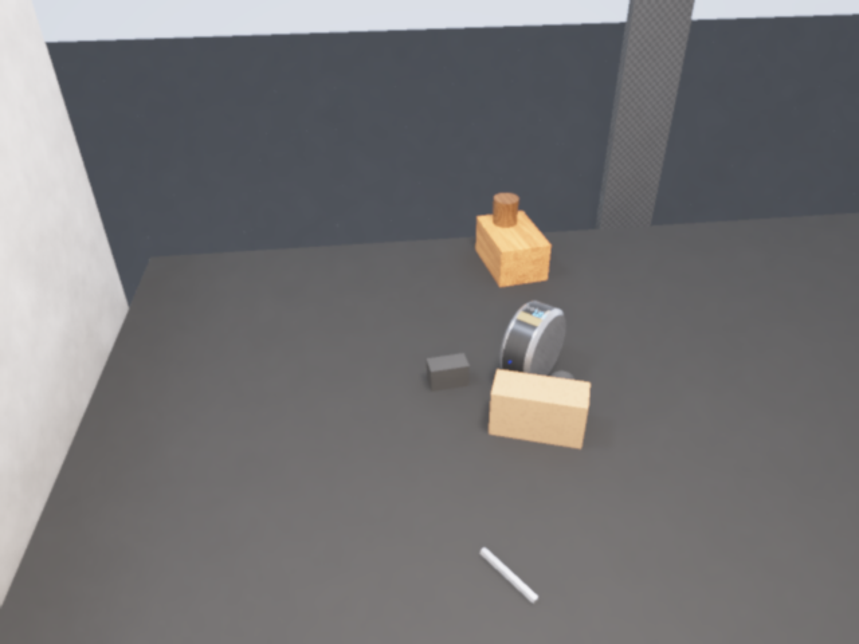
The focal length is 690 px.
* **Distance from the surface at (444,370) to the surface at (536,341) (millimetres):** 100
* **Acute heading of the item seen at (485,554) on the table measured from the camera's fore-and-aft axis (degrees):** 40
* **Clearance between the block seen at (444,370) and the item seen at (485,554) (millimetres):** 202
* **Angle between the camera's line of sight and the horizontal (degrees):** 35
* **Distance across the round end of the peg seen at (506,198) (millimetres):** 33
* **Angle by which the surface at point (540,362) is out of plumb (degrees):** 0
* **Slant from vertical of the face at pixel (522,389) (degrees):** 90
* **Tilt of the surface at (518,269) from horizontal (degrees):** 90
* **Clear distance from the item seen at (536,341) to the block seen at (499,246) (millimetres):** 139
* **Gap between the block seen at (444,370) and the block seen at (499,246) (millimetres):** 181
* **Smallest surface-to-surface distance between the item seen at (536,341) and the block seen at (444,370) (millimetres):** 32
